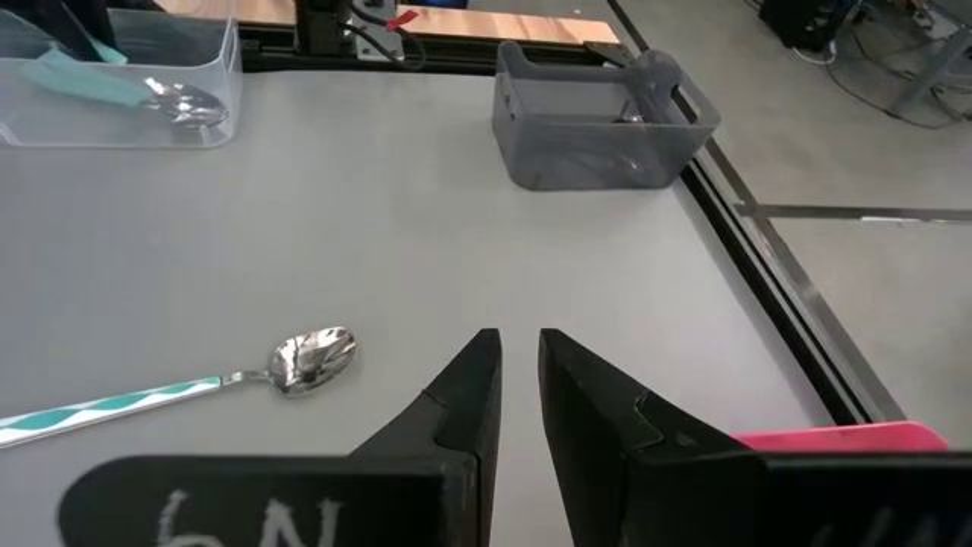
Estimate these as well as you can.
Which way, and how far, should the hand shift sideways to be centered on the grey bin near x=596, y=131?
right 87 mm
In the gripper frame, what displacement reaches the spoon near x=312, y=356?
left 118 mm; down 105 mm; forward 174 mm
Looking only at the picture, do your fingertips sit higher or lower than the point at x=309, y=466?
higher
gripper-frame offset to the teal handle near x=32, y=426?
left 258 mm; down 120 mm; forward 124 mm
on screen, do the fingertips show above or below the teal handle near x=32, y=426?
above
